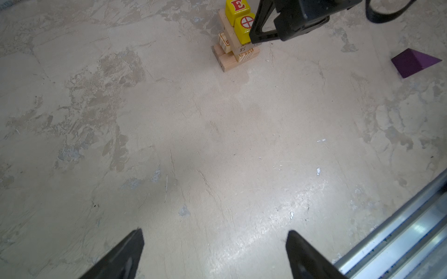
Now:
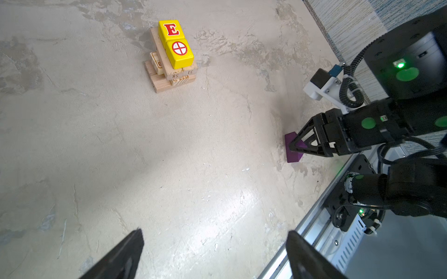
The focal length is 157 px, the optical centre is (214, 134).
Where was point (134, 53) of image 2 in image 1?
[203, 41]
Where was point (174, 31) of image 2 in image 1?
[240, 5]
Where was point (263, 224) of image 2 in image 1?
[348, 200]
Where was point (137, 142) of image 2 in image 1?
[212, 116]
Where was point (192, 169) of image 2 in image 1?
[262, 139]
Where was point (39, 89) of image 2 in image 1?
[143, 81]
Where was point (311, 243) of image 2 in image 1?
[427, 234]
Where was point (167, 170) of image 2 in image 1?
[238, 140]
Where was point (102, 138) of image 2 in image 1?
[186, 113]
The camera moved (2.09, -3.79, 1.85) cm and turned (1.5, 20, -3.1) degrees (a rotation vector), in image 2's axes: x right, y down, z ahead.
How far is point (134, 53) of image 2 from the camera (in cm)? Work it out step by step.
Match in image 1: (203, 41)
Lens distortion: small, but non-square pixels can throw off triangulation
Depth by eye ≈ 27.4 cm
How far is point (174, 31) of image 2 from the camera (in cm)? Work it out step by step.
Match in image 1: (240, 5)
Lens distortion: small, but non-square pixels can throw off triangulation
Depth by eye ≈ 22.0 cm
